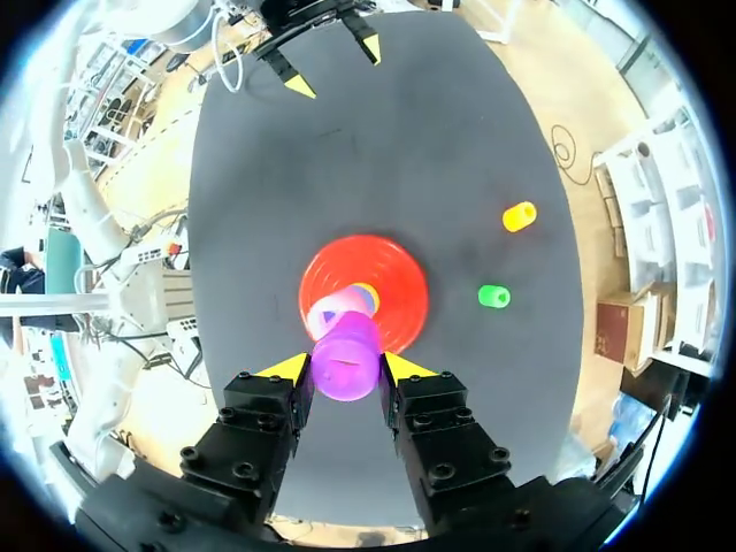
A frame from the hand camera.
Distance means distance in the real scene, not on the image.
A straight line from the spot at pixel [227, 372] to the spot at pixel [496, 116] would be 0.64 m long.
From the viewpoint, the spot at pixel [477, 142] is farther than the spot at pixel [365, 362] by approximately 0.19 m.
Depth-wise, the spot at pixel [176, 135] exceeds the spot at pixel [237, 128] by 1.07 m.
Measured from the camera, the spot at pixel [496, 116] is 0.29 m away.
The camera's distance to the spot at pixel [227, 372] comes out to 0.38 m.
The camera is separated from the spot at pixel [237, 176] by 0.37 m.
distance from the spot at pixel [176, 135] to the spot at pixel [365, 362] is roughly 2.38 m
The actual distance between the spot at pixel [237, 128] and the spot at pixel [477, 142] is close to 0.43 m.
